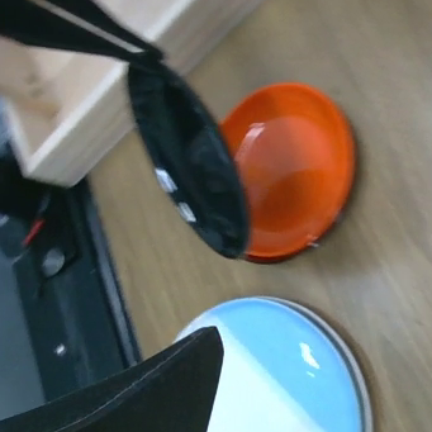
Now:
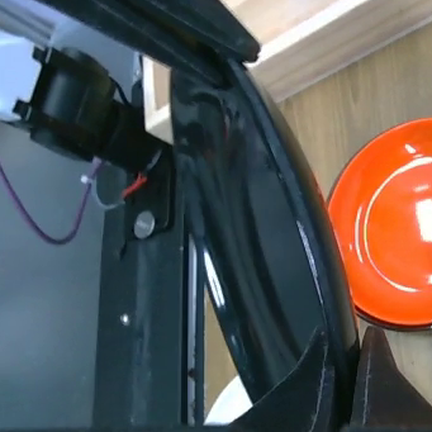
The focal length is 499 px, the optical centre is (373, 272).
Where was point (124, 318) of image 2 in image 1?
[60, 349]
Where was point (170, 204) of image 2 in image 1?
[72, 237]
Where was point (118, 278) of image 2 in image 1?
[43, 317]
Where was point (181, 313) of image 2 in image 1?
[110, 324]
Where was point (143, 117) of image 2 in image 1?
[19, 168]
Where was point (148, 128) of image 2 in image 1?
[29, 174]
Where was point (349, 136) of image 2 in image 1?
hidden
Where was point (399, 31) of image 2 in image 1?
[221, 29]
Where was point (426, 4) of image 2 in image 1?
[234, 1]
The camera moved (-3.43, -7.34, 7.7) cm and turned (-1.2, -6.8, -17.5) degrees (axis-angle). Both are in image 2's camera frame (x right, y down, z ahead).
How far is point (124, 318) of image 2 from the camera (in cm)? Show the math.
Match in image 1: (60, 349)
Lens distortion: small
Corrected for the turn = (60, 349) rotated by (1.2, 6.8, 17.5) degrees = (130, 251)
Disparity in y = 251 − 318 = -67 px
Pixels from centre = 251 − 272 = -21 px
Depth = (focal length × move down − pixels from centre × move ahead) / disparity = (499 × (-7.34) − (-21) × 7.7) / (-67) = (-3662.66 − (-161.7)) / (-67) = -3500.96 / (-67) = 52.3 cm
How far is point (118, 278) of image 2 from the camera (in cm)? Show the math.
Match in image 1: (43, 317)
Lens distortion: too large to triangulate
Depth by eye ≈ 53.5 cm
